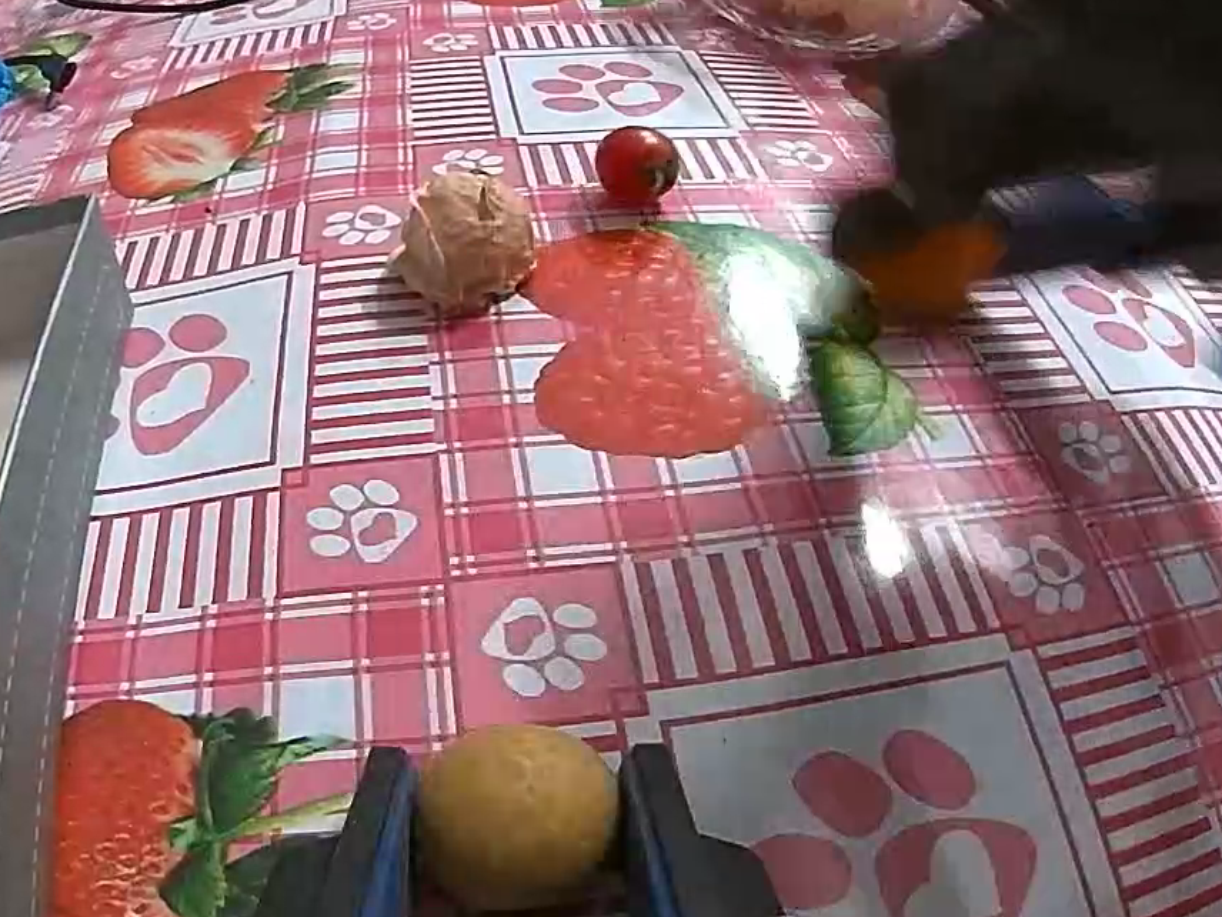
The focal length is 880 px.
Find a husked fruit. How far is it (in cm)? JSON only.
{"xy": [468, 243], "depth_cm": 17.7}
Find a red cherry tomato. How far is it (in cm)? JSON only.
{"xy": [637, 164], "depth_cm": 19.7}
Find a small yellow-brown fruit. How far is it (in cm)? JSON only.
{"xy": [518, 819], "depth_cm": 10.3}
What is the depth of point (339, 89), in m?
0.257
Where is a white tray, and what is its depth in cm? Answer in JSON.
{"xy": [23, 496], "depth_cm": 12.7}
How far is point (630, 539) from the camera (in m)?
0.153
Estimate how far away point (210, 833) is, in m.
0.124
